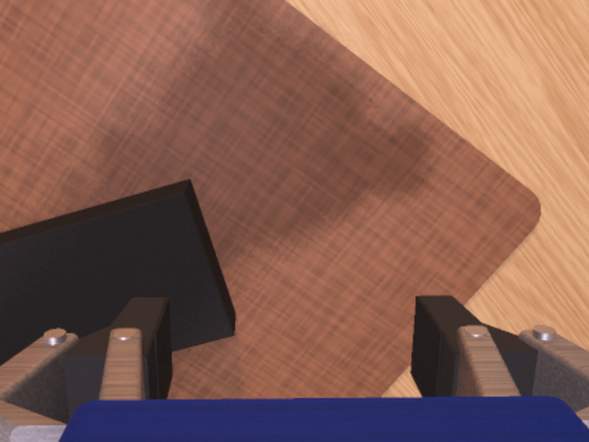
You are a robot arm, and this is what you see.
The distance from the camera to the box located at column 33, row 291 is thirty-one centimetres.
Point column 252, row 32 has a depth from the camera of thirty centimetres.
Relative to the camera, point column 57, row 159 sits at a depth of thirty-two centimetres.
